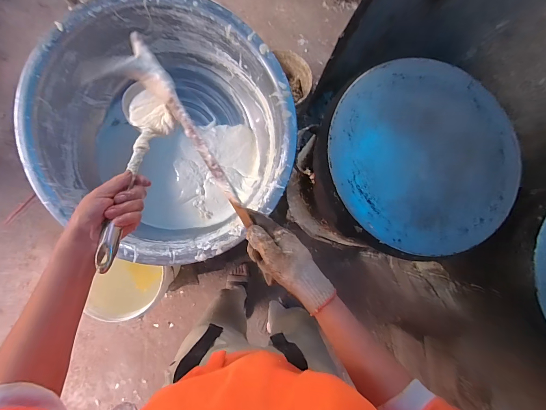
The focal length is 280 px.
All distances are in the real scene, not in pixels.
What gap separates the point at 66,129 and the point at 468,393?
137.7 cm

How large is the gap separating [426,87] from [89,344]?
1563mm

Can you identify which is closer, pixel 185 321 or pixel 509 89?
pixel 509 89

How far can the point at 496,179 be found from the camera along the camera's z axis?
0.56 m

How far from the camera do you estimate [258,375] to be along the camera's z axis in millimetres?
323

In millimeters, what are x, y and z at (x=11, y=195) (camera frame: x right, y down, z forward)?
(-1132, -43, 1175)

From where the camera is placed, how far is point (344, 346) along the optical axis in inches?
14.50

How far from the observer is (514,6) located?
80.4cm

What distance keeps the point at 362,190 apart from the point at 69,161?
0.65m

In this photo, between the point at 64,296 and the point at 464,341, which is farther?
the point at 464,341

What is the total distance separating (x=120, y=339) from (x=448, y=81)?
1.47 meters

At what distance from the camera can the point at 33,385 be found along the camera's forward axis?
0.28 meters

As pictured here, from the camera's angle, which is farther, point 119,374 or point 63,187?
point 119,374

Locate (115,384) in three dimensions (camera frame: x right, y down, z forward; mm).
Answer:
(-675, 771, 1183)

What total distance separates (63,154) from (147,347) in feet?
3.09

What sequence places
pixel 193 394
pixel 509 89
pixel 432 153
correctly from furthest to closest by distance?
pixel 509 89, pixel 432 153, pixel 193 394

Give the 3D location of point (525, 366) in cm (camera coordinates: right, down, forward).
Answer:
(58.2, 37.2, 67.1)

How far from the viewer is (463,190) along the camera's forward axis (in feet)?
1.77

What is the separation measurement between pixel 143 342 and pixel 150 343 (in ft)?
0.09

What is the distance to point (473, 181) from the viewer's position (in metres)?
0.55

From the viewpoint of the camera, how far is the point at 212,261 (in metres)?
1.09

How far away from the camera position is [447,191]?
0.54m

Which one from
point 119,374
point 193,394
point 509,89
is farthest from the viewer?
point 119,374
